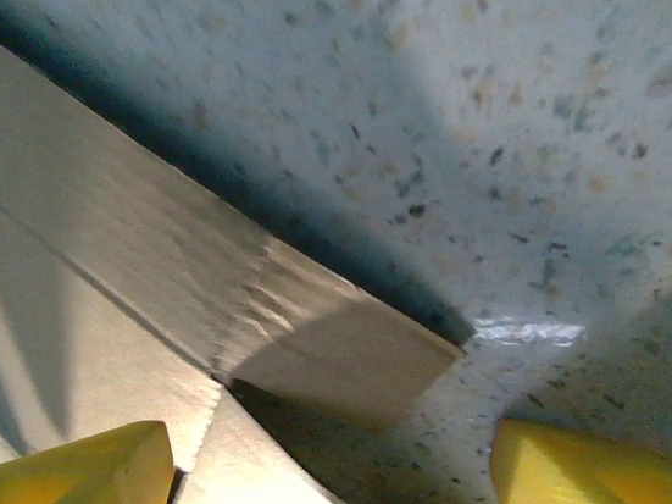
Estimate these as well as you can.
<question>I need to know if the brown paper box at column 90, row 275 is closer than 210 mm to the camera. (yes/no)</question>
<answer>yes</answer>
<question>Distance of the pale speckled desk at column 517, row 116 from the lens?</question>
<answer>approximately 64 mm</answer>
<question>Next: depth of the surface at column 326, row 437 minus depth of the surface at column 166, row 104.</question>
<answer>approximately 22 mm</answer>
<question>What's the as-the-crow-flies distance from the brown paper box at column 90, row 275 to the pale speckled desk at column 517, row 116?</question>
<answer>approximately 104 mm</answer>
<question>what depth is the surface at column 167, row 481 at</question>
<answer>approximately 89 mm</answer>
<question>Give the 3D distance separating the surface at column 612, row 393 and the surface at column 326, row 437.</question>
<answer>approximately 63 mm</answer>
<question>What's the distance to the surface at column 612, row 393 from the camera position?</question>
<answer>approximately 76 mm</answer>
